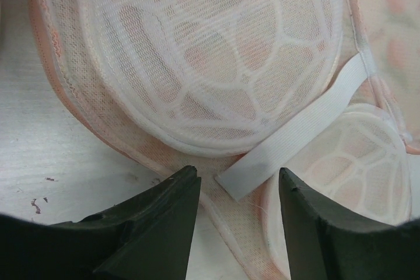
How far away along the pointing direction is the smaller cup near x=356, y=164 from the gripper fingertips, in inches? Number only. 1.8
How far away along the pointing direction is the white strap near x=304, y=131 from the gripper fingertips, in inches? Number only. 1.8
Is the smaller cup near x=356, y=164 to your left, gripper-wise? No.
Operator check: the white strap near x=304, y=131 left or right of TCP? right
